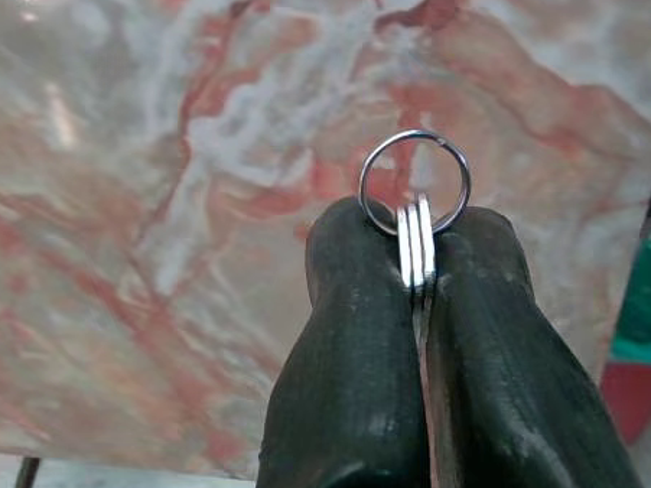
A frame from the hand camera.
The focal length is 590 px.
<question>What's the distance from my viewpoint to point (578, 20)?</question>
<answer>approximately 31.8 cm</answer>
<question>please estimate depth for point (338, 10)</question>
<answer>approximately 34.2 cm</answer>
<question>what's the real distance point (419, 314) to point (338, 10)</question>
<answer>approximately 29.6 cm</answer>
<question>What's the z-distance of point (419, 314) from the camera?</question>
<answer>approximately 8.6 cm</answer>
